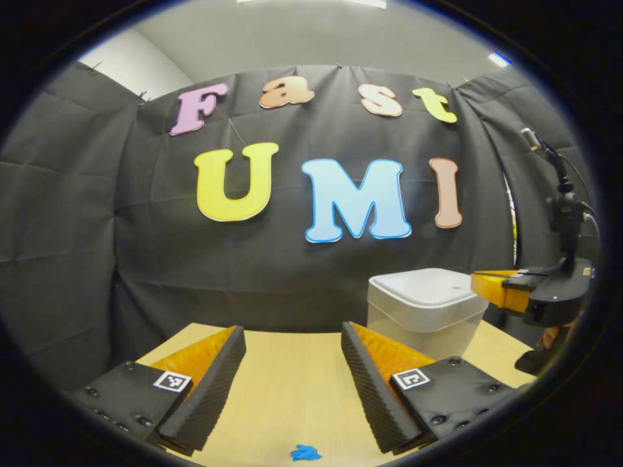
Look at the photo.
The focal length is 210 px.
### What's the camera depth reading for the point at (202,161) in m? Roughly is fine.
about 0.76 m

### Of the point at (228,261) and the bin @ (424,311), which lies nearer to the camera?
the bin @ (424,311)

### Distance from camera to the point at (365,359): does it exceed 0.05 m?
yep

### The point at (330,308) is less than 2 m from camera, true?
yep

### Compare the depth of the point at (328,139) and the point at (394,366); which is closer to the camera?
the point at (394,366)

